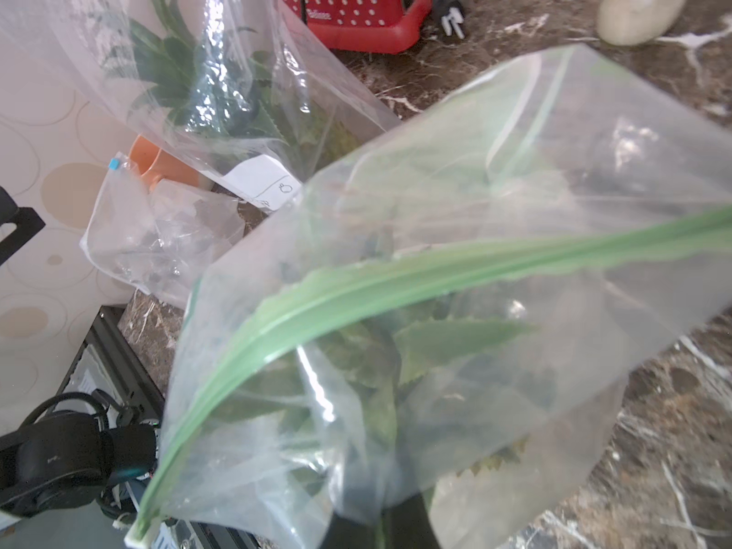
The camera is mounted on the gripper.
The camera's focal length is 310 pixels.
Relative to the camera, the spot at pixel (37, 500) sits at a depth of 33.6cm.
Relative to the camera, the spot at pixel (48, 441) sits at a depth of 34.8cm.
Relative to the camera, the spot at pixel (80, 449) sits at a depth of 36.1cm.
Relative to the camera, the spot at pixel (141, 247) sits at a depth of 44.5cm.
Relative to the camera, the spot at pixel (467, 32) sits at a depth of 36.6cm.
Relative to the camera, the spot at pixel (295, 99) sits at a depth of 19.9cm.
